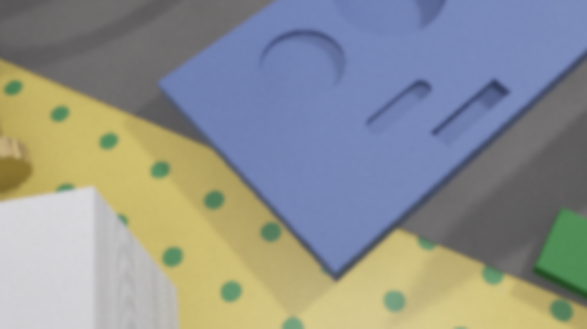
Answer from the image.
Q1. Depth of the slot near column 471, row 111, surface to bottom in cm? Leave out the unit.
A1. 0.7

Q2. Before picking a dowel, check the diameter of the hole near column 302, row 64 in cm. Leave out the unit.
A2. 3.8

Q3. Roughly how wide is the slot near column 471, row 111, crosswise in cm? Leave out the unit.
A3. 1.0

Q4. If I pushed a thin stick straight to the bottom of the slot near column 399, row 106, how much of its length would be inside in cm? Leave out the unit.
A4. 0.4

